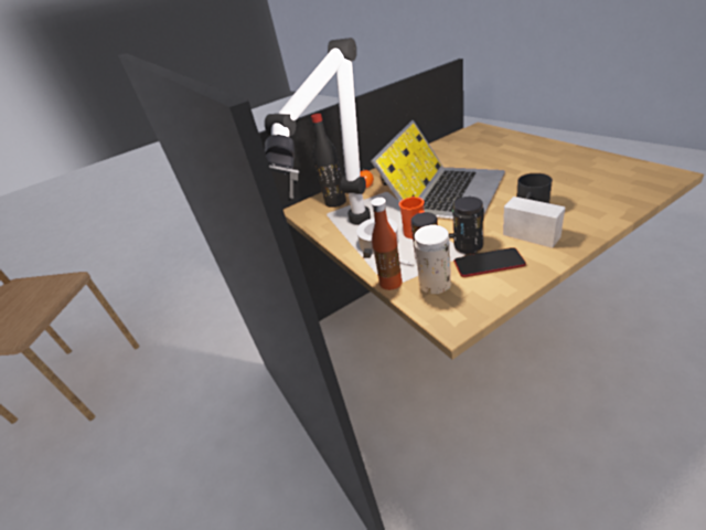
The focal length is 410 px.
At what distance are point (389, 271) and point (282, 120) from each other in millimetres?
448

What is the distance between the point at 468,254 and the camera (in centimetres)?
106.2

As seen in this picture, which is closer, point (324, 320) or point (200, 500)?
point (200, 500)

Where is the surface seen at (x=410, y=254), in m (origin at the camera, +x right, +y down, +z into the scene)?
(0.157, -0.028, 1.104)

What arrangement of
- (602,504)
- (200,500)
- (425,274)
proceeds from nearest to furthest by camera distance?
(425,274)
(602,504)
(200,500)

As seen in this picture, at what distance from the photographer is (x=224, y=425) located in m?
1.551

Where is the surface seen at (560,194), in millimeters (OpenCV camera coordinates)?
(614, -207, 1207)

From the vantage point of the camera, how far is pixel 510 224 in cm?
106.6

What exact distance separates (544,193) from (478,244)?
23.6 centimetres

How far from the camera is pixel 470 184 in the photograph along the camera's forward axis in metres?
1.324

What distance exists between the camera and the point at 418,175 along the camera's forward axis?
1.339m

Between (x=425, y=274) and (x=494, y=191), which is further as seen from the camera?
(x=494, y=191)

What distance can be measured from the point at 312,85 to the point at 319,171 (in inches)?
13.00

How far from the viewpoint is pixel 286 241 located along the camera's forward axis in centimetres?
48.5

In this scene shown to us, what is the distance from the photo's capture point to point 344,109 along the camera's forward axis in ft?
3.647

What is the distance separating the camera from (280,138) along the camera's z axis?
95.7 centimetres

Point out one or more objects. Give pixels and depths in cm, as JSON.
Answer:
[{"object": "phone", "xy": [489, 262], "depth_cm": 101.0}, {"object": "box", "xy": [533, 221], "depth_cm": 101.6}, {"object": "jar", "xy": [432, 260], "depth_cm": 89.9}, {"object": "laptop", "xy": [431, 177], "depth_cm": 138.9}]

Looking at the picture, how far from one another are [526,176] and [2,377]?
248.6 centimetres
